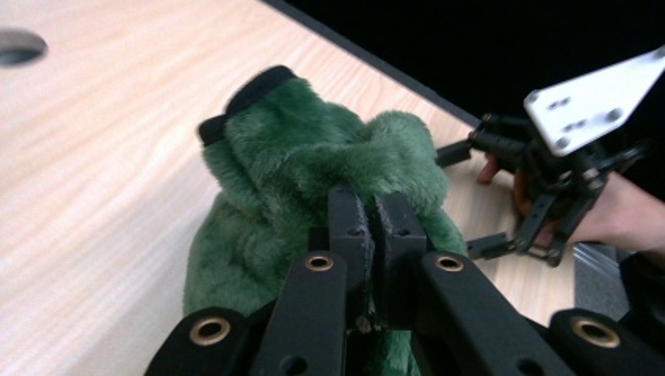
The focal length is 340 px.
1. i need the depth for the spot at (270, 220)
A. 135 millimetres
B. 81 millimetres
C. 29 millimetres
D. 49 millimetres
A.
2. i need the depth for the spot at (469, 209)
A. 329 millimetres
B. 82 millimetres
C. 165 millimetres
A.
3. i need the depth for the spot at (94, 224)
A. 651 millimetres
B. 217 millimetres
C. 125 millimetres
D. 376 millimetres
B.
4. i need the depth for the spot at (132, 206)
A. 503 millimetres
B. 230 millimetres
B.
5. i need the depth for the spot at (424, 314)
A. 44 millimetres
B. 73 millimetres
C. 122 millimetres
B.
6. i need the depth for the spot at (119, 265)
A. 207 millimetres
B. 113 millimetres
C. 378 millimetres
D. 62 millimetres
A.
